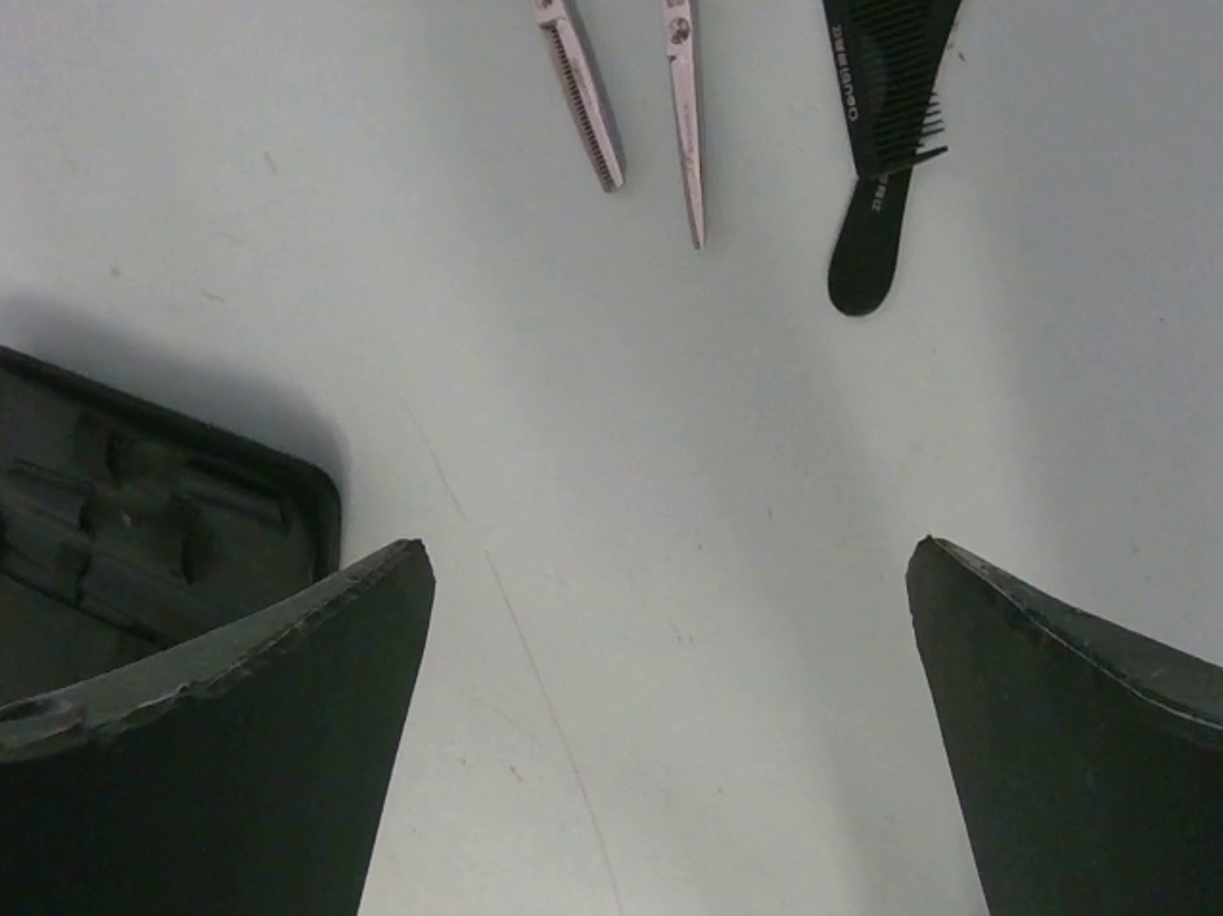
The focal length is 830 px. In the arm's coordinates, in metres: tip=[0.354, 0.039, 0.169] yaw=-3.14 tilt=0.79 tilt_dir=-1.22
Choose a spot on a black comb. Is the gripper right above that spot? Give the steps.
Black comb: at (884, 131)
Where the gripper would land: (812, 447)
Error right in the image ~ 0.022 m
Error up in the image ~ 0.104 m
Image right, in the arm's axes = (cos(yaw), sin(yaw)) = (cos(-3.14), sin(-3.14)) = (-1.000, -0.002)
Image up, in the arm's axes = (-sin(yaw), cos(yaw)) = (0.002, -1.000)
Move = error right * image right + error up * image up = 0.022 * (-1.000, -0.002) + 0.104 * (0.002, -1.000) = (-0.022, -0.104) m
New position = tip + move = (0.354, 0.039) + (-0.022, -0.104) = (0.332, -0.065) m
Distance to move = sqrt((-0.022)**2 + (-0.104)**2) = 0.106 m
Lined up (within 0.02 m)? 0.106 >= 0.02, so no
